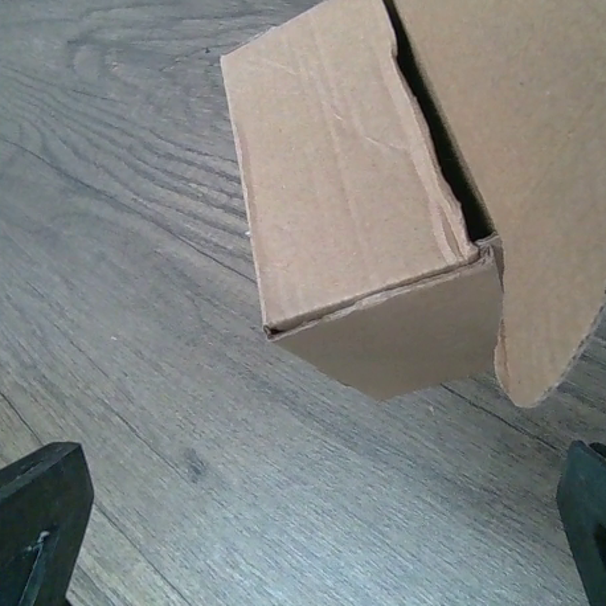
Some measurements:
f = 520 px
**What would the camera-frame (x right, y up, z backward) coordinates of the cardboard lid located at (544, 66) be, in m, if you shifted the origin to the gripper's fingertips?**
(0.037, 0.072, 0.008)

